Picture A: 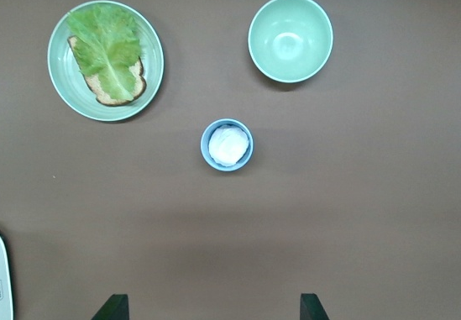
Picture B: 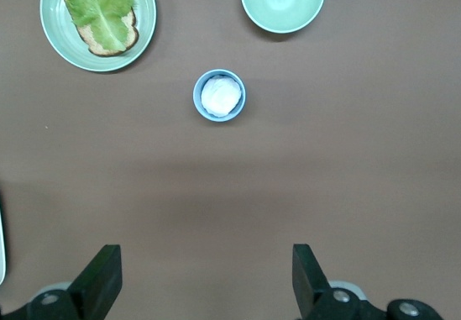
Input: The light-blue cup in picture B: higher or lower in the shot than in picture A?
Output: Higher.
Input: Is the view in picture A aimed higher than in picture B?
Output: Yes.
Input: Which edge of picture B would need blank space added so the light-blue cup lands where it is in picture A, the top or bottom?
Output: Top.
